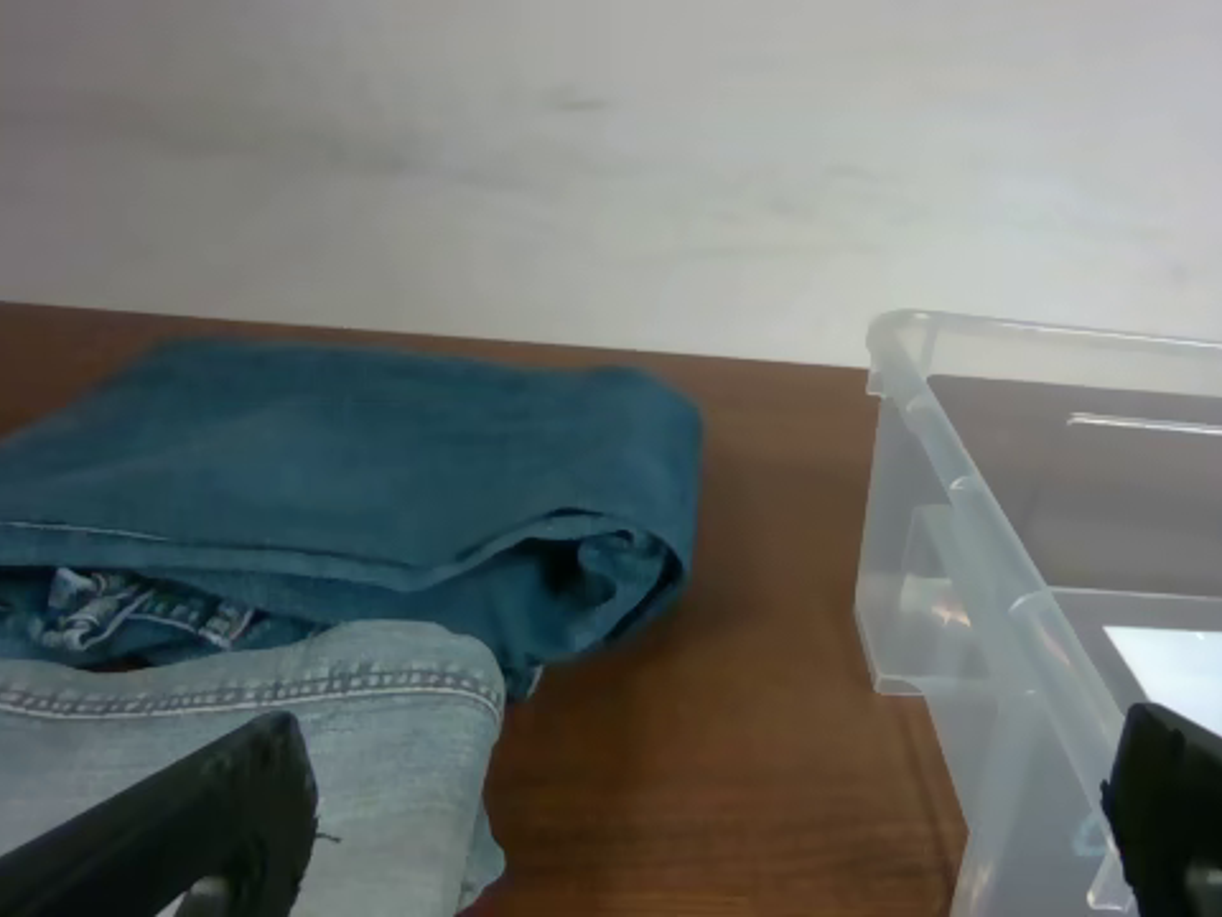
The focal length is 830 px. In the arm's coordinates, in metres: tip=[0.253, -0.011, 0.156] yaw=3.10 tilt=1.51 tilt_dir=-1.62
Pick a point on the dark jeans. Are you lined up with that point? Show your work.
Dark jeans: at (339, 485)
Going straight down, the gripper lands: below the image
Gap right in the image ≈ -0.143 m
Gap up in the image ≈ 0.223 m
Image right, in the arm's axes = (cos(yaw), sin(yaw)) = (cos(3.10), sin(3.10)) = (-0.999, 0.042)
Image up, in the arm's axes = (-sin(yaw), cos(yaw)) = (-0.042, -0.999)
Move = gap right × image right + gap up × image up = -0.143 × (-0.999, 0.042) + 0.223 × (-0.042, -0.999) = (0.133, -0.229) m
New position = tip + move = (0.253, -0.011) + (0.133, -0.229) = (0.386, -0.240) m
Length of the move = √(0.133² + (-0.229)²) = 0.265 m
Lined up (within 0.02 m)? 0.265 ≥ 0.02, so no
